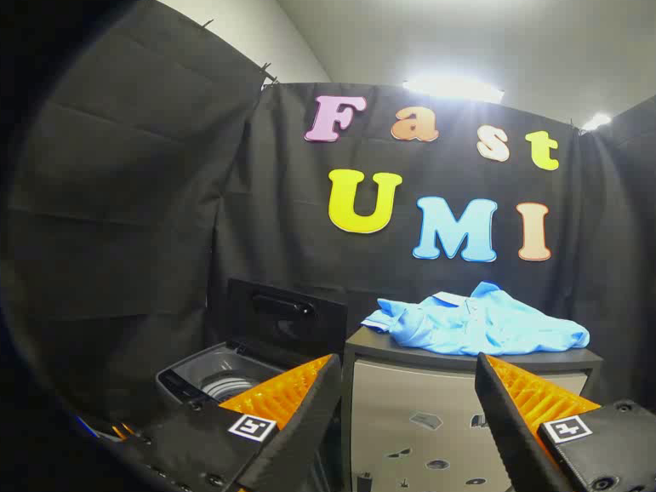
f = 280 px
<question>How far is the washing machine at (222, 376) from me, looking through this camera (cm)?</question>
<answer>Approx. 68.2cm</answer>
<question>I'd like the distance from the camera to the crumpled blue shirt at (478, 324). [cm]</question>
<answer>Approx. 41.0cm</answer>
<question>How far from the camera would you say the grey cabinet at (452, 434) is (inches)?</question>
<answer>Approx. 11.5in</answer>
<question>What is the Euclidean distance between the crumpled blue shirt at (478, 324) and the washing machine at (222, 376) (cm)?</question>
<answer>Approx. 69.4cm</answer>
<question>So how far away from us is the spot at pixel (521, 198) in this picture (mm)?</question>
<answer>Approx. 1004mm</answer>
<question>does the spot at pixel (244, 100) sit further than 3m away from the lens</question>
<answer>No</answer>
